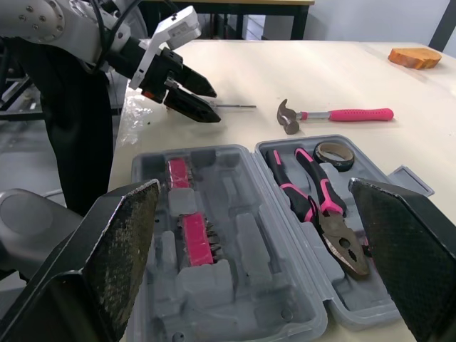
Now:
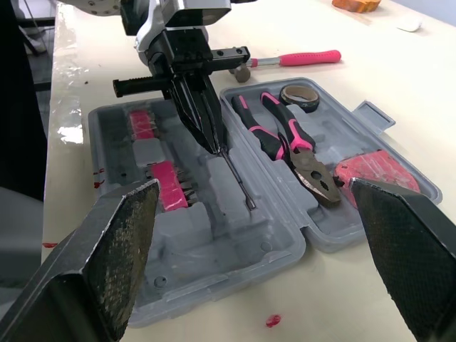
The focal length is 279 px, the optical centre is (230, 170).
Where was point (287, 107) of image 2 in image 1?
[320, 165]
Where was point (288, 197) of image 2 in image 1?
[314, 263]
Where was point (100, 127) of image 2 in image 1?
[142, 171]
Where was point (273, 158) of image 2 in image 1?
[302, 219]
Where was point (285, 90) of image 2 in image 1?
[320, 146]
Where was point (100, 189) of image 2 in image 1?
hidden
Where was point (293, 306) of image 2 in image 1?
out of view
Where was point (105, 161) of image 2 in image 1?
hidden
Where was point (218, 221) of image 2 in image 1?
[241, 281]
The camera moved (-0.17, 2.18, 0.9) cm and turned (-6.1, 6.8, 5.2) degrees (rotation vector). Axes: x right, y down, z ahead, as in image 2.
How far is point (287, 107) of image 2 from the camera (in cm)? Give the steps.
In image 1: (320, 165)
Lens distortion: small
With the camera's turn undone = (320, 165) rotated by (6.1, -6.8, -5.2) degrees = (283, 129)
Shift in y = 129 - 107 = 22 px
Pixels from centre = 129 - 170 = -41 px
Depth = (focal length * move down - pixels from centre * move ahead) / shift = (279 * 2.18 - (-41) * 0.9) / 22 = (608.22 - (-36.9)) / 22 = 645.12 / 22 = 29.3 cm
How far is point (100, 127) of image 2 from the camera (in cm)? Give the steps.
In image 1: (142, 171)
Lens distortion: small
With the camera's turn undone = (142, 171) rotated by (6.1, -6.8, -5.2) degrees = (103, 151)
Shift in y = 151 - 127 = 24 px
Pixels from centre = 151 - 170 = -19 px
Depth = (focal length * move down - pixels from centre * move ahead) / shift = (279 * 2.18 - (-19) * 0.9) / 24 = (608.22 - (-17.1)) / 24 = 625.32 / 24 = 26.1 cm
